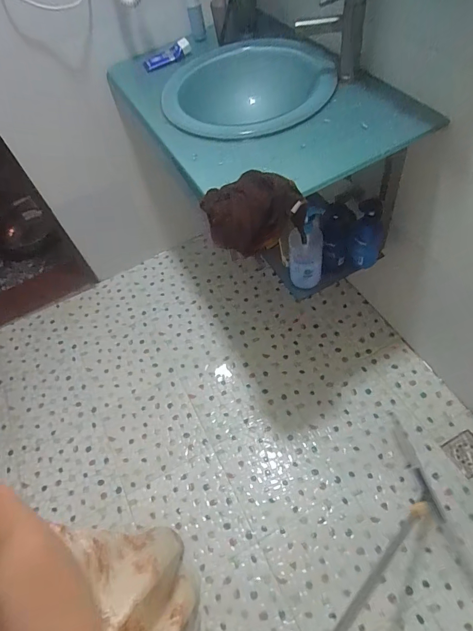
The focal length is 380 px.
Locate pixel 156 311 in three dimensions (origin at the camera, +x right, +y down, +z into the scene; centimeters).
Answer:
(-32.4, -1.8, 155.8)

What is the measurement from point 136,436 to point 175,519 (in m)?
0.288

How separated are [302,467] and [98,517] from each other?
630mm

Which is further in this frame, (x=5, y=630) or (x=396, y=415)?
(x=396, y=415)

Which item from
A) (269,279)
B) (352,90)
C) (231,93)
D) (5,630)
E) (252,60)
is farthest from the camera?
(269,279)

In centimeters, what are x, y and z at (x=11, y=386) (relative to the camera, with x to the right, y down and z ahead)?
(-82.3, 26.1, 140.9)

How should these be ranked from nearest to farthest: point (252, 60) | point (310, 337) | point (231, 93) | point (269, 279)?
point (252, 60), point (231, 93), point (310, 337), point (269, 279)

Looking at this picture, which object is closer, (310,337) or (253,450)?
(253,450)

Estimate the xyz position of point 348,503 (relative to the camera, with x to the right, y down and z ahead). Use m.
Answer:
(0.320, 0.540, 1.103)

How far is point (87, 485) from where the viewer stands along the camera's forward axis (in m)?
1.209

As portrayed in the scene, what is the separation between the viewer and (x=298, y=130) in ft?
2.938

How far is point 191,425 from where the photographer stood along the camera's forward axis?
1281 millimetres

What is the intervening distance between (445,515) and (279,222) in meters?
0.923

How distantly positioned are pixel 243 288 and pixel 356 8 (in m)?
0.954

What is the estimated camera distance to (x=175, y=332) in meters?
1.510

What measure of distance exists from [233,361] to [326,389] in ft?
1.124

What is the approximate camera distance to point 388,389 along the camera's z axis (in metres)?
1.275

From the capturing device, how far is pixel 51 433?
1305 millimetres

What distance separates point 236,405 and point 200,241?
805 millimetres

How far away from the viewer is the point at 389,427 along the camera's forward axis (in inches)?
47.66

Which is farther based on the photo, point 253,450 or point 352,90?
point 253,450

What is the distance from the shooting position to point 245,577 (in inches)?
40.70

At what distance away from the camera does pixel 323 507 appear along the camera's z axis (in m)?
1.108
